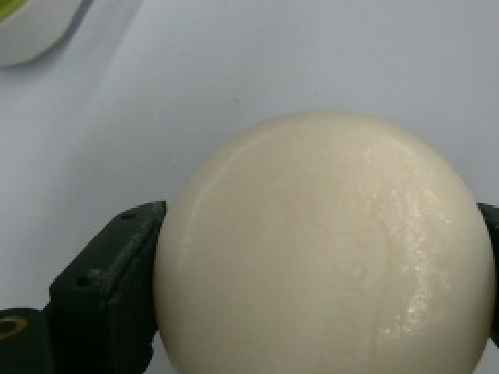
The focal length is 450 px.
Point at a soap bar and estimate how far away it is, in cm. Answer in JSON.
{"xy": [323, 280], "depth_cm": 7.3}
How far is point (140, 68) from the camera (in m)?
0.15
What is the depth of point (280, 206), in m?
0.08
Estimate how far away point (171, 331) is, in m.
0.08
